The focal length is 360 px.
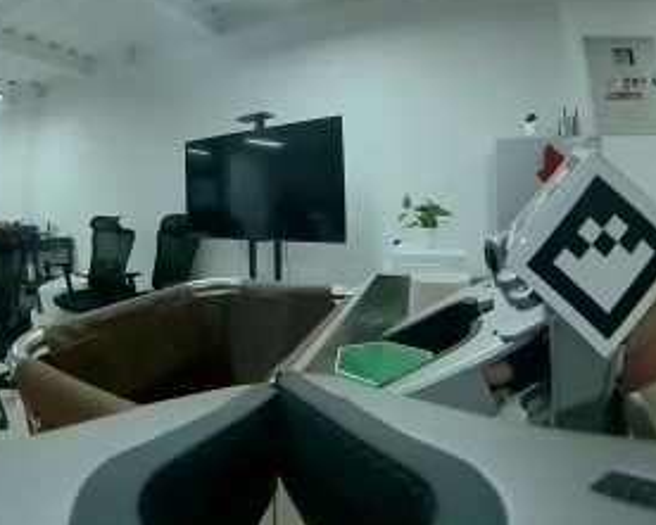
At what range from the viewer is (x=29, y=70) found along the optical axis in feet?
9.28

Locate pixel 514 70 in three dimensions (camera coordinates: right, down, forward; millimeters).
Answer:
(1206, -1153, 1955)

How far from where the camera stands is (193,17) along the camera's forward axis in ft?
7.31

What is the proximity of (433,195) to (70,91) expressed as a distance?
13.505 feet

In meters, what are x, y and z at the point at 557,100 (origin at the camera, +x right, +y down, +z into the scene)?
(1.430, -0.926, 1.900)

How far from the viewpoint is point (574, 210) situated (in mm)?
141

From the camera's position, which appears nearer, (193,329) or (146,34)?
(193,329)

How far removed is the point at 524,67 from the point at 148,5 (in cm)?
282.8

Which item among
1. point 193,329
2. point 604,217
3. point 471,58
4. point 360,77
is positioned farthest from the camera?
point 360,77

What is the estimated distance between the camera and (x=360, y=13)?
2.19m

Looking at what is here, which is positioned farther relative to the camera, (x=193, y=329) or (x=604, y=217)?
(x=193, y=329)

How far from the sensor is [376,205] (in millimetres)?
2393

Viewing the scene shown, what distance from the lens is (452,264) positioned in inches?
54.91

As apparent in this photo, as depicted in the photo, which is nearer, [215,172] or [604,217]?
[604,217]

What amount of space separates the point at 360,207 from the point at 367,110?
672 millimetres

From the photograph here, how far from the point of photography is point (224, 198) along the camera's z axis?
221.8 cm

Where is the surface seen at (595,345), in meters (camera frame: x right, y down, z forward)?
(0.116, 0.039, 0.142)

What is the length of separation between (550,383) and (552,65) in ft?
8.09

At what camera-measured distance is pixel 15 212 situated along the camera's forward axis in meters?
3.46

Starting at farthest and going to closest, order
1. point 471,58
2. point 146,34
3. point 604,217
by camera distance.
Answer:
1. point 146,34
2. point 471,58
3. point 604,217

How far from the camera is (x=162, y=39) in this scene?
8.972 feet

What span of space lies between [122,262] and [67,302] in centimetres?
56.7

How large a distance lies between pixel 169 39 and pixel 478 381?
363.7 cm
